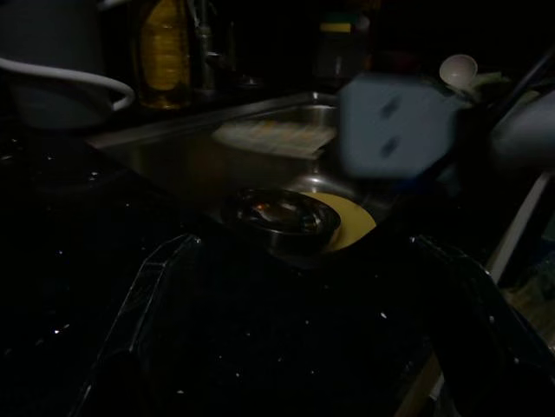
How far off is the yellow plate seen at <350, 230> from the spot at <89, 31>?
43.5 cm.

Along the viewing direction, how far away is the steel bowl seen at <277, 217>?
51.2 cm.

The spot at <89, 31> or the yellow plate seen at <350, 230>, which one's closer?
The spot at <89, 31>.

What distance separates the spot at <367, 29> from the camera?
85.7 cm.

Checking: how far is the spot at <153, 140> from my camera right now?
52.7 cm.

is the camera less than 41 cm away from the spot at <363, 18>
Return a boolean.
False

